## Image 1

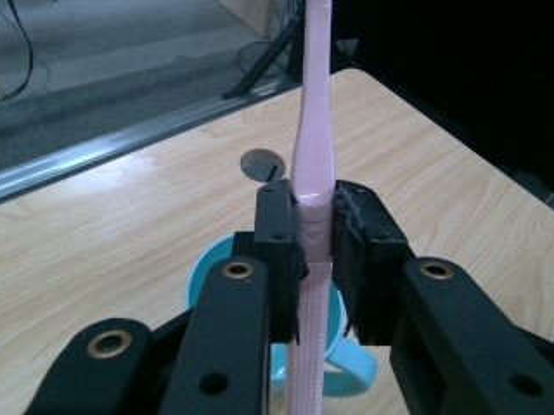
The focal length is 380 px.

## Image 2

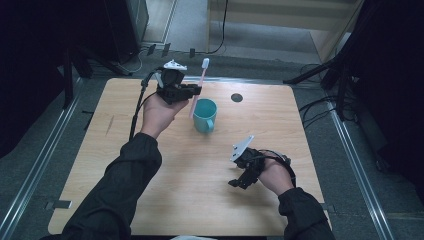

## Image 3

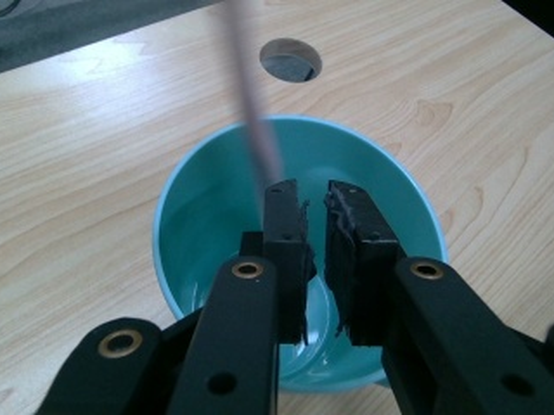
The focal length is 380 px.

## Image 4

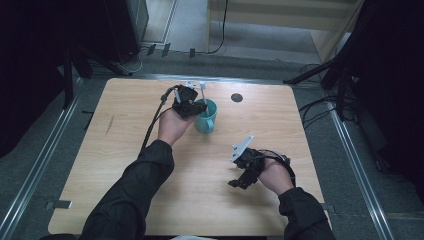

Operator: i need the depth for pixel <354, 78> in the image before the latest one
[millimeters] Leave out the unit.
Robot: 296
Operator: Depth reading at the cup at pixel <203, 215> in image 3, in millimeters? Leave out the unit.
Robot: 147
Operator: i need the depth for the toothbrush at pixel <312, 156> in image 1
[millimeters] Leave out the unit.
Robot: 95
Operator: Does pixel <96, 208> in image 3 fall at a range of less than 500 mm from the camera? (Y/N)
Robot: Y
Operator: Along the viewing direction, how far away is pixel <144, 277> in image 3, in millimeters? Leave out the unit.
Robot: 197
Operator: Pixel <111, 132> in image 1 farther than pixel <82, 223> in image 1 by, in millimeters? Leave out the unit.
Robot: 952
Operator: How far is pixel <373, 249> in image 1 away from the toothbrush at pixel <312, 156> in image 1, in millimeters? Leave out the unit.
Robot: 30
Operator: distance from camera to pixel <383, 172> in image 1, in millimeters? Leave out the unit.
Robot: 434
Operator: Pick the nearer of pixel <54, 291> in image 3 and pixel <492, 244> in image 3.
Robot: pixel <54, 291> in image 3
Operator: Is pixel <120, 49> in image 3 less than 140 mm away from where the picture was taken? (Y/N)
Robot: N
